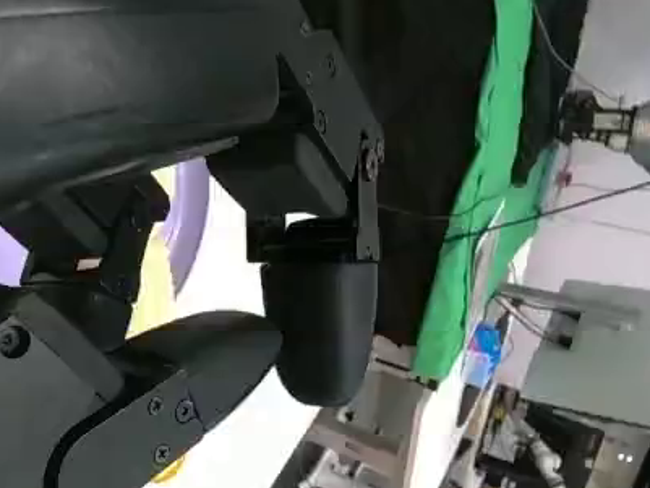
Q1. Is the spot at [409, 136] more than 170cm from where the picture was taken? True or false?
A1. False

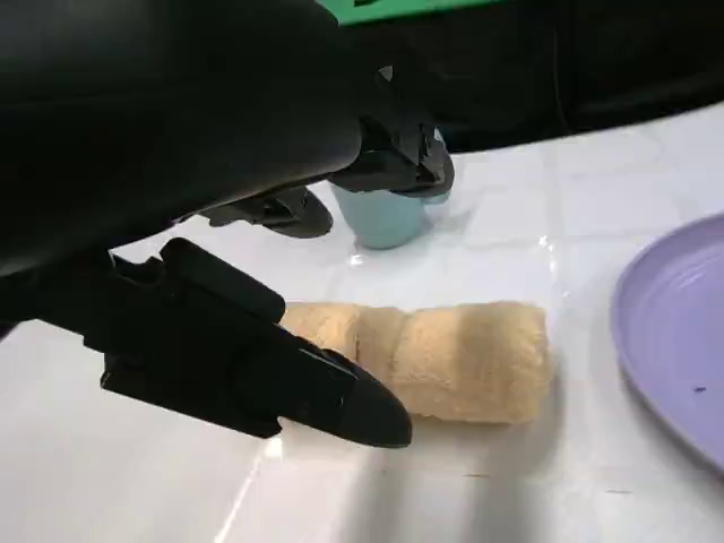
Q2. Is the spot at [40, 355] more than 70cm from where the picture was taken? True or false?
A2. False

